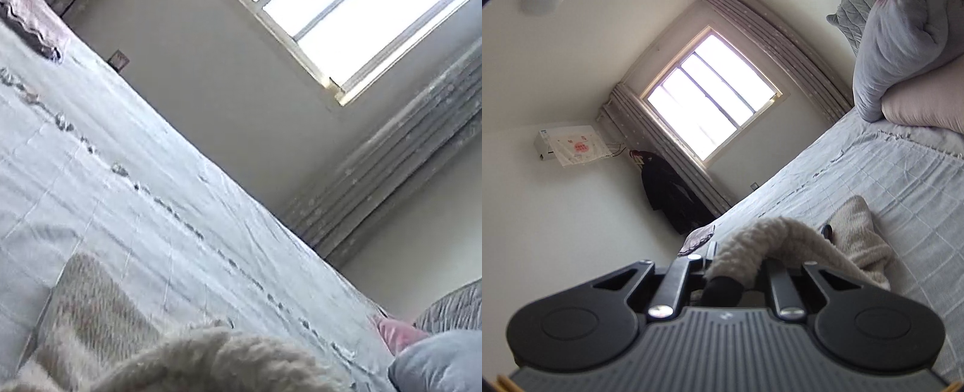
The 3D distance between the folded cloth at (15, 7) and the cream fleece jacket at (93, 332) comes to 0.93 m.
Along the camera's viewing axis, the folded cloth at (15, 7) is 1.07 m out.
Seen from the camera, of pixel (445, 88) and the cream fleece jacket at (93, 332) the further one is pixel (445, 88).
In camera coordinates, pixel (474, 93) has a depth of 2.59 m.
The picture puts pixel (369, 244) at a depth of 2.91 m.
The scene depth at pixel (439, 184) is 2.80 m.
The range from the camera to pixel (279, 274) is 1.26 m.
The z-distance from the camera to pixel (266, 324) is 0.92 m.
